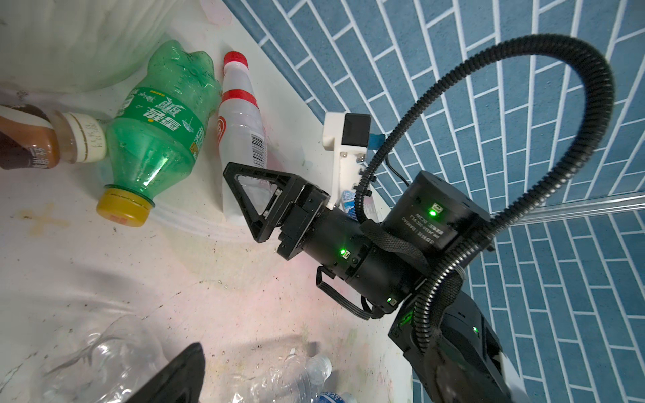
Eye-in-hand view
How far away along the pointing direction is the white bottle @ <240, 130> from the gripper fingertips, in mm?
205 millimeters
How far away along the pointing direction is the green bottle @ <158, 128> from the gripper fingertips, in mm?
121 millimeters
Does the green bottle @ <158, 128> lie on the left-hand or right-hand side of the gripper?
Left
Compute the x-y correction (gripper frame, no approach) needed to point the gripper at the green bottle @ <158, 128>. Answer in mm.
Left: 115 millimeters, then up: 70 millimeters
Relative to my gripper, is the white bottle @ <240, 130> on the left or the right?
Left
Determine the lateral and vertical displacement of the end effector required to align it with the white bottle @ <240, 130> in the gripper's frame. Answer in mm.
Left: 78 millimeters, then up: 58 millimeters
